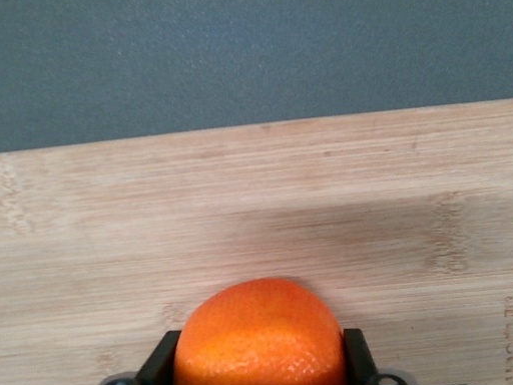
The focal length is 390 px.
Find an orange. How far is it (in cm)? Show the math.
Location: (261, 377)
Opposite edges: (174, 365), (344, 365)
Span in pixels = 344 - 174 = 170 px
Physical span ≈ 5.7 cm
Distance = focal length · physical span / span in pixels = 390 · 5.7 / 170 = 13.1 cm
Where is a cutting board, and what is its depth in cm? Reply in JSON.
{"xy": [425, 220], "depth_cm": 16.3}
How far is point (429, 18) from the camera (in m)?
0.159
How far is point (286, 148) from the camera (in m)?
0.158
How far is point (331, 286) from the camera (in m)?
0.170
